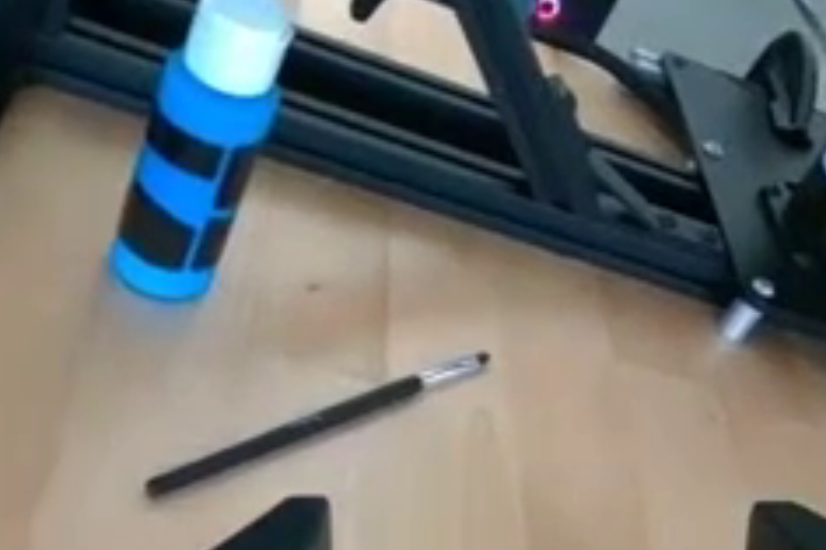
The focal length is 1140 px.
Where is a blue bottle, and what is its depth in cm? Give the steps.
Position in the image: (215, 96)
Edges: (148, 124), (252, 154)
Size in pixels = √((252 - 148)² + (154 - 124)²) = 108 px
True size ≈ 3.1 cm
Distance from the camera = focal length · true size / size in pixels = 1140 · 3.1 / 108 = 32.7 cm
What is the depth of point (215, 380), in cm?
34.8
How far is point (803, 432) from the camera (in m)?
0.45
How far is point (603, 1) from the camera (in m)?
2.13
